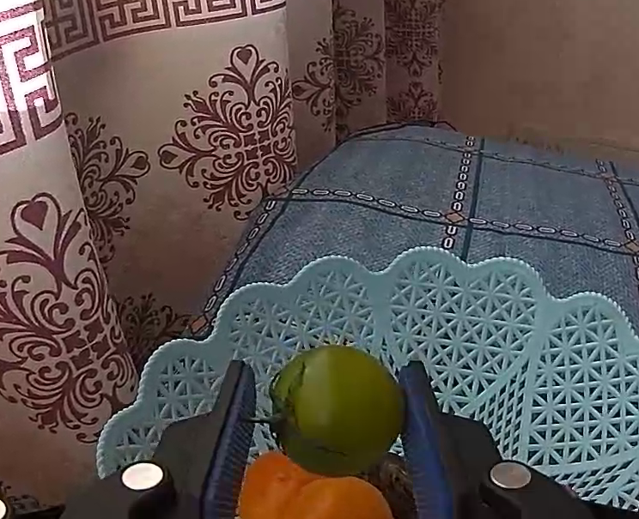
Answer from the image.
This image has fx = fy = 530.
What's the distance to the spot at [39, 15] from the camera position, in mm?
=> Approximately 154 mm
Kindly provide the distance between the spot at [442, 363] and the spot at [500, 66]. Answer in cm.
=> Approximately 103.1 cm
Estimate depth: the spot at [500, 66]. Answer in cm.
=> Approximately 107.6 cm
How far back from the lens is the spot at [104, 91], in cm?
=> Approximately 32.4 cm
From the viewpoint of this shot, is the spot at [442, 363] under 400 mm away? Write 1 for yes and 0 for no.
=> 1
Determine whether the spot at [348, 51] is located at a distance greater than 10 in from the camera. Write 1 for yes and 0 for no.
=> 1
